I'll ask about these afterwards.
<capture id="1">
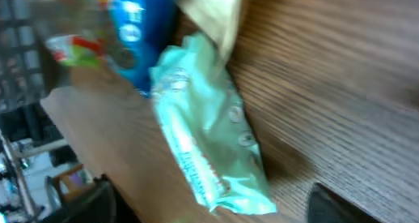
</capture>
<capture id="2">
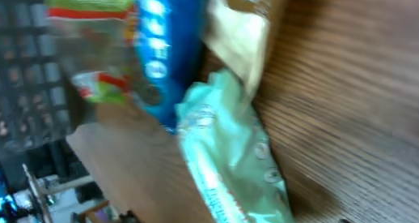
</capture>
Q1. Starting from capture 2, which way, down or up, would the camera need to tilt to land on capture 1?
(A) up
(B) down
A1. B

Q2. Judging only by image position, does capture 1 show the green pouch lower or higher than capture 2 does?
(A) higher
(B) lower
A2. A

